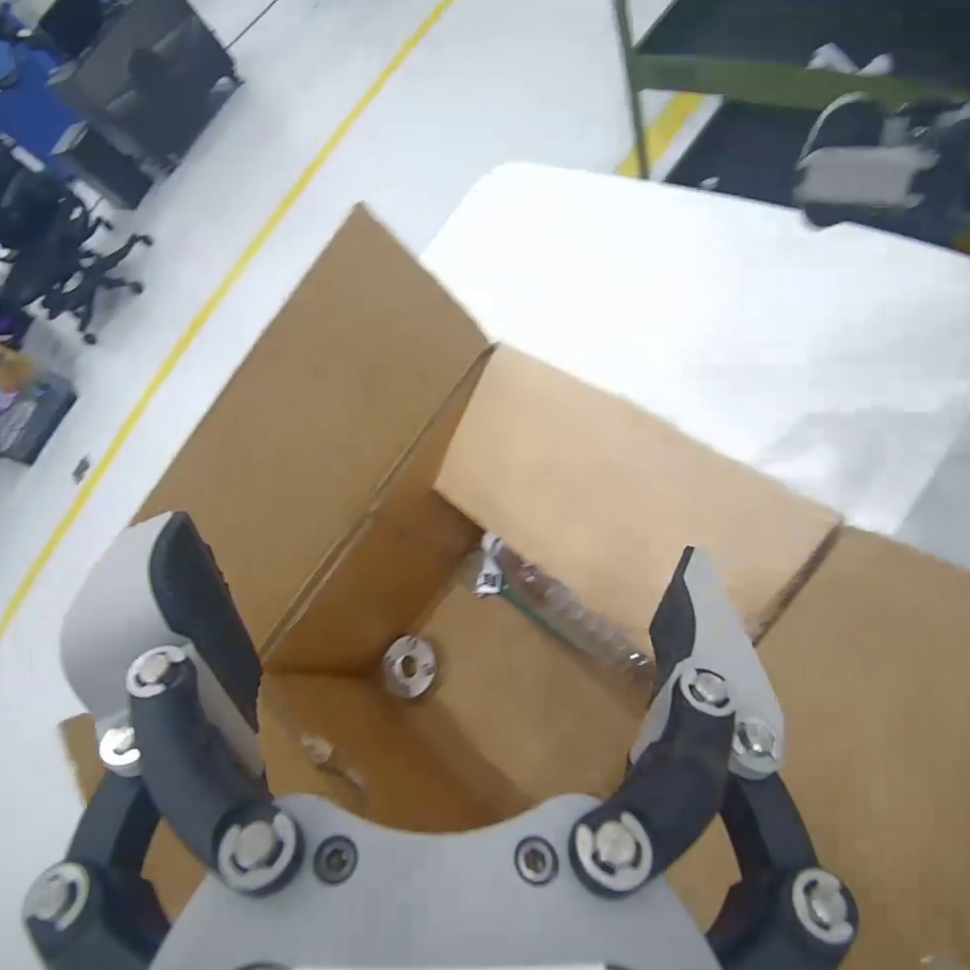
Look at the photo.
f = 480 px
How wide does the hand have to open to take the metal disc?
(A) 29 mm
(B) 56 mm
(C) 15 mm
(B) 56 mm
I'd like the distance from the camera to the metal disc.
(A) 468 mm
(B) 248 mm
(A) 468 mm
